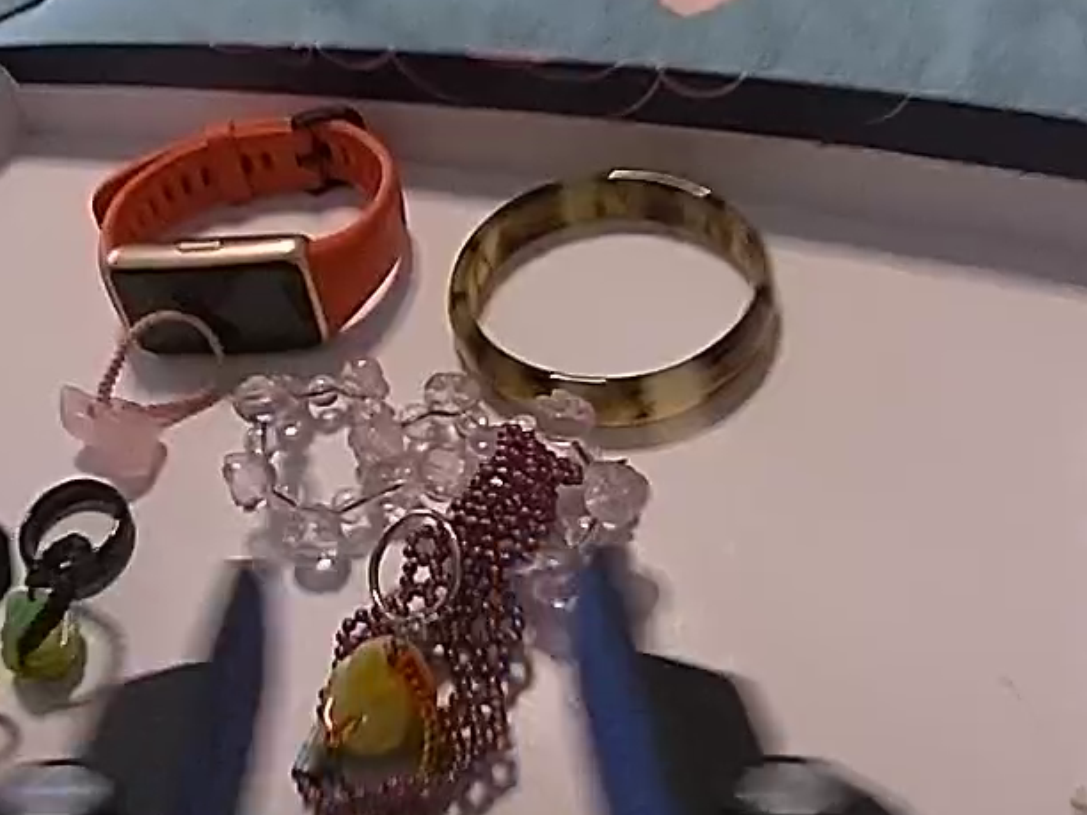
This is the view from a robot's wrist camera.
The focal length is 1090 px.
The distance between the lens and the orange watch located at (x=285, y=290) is 20.5 centimeters.
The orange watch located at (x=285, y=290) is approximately 6.0 centimeters in width.
